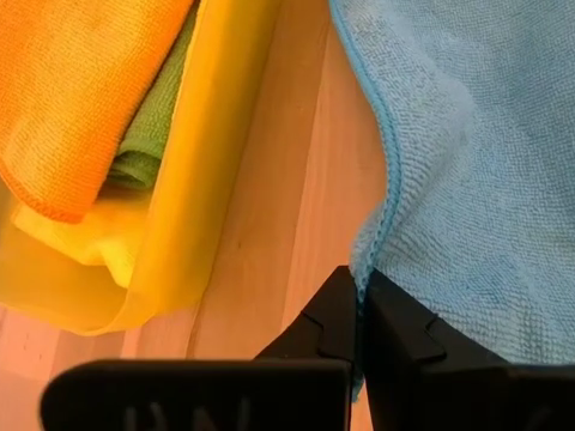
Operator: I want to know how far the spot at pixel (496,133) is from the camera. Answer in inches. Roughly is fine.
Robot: Maybe 6 inches.
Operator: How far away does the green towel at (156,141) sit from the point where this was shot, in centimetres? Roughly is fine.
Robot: 18 centimetres from the camera.
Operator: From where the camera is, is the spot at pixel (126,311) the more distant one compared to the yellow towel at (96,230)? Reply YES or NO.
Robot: NO
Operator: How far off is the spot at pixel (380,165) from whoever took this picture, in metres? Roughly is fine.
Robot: It's roughly 0.19 metres from the lens.
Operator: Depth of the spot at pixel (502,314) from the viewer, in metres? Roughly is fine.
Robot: Close to 0.13 metres.
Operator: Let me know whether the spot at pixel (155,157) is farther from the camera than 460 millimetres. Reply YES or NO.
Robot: NO
